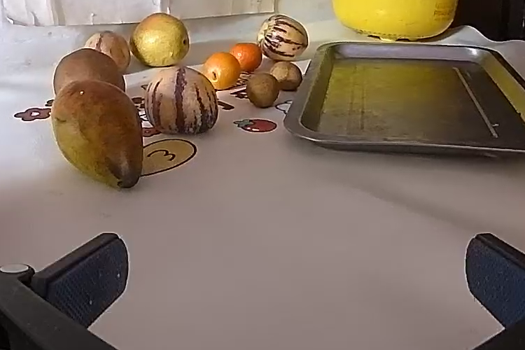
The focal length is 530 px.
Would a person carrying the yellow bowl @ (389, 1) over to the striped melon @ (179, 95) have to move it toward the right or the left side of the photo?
left
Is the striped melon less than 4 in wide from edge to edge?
yes
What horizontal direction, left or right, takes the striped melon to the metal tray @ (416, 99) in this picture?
right
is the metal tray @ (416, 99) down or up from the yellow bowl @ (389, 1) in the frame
down
